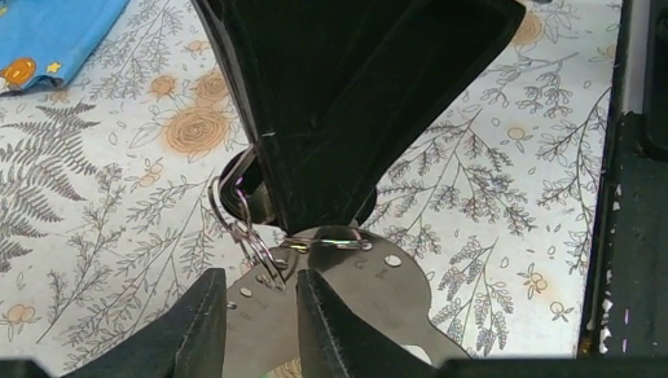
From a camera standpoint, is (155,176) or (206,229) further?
(155,176)

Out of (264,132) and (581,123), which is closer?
(264,132)

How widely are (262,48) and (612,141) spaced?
268 mm

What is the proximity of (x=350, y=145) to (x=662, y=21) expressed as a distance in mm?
301

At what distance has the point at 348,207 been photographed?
0.488 feet

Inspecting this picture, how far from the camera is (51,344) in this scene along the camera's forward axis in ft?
0.883

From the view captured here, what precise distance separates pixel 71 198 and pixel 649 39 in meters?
0.368

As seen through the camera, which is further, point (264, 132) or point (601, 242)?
point (601, 242)

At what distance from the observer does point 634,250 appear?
0.278m

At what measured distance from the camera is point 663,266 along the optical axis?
0.272 metres

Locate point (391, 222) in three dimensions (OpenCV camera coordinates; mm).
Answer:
(30, 18, 300)

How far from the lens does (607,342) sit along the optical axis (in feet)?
0.825

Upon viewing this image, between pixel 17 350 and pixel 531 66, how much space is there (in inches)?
13.40

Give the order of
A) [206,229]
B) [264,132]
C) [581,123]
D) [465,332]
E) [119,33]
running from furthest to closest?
1. [119,33]
2. [581,123]
3. [206,229]
4. [465,332]
5. [264,132]

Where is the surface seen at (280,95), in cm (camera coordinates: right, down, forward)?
(-1.2, -2.1, 12.2)

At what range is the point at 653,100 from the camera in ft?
1.064

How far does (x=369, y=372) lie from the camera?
78 millimetres

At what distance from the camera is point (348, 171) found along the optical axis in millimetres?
142

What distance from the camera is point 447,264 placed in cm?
28.2

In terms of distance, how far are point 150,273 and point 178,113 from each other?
123mm

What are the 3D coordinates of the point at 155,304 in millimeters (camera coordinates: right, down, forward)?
(-93, 60, 280)

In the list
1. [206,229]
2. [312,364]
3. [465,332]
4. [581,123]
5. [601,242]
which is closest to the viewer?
[312,364]

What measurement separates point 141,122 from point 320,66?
0.902ft
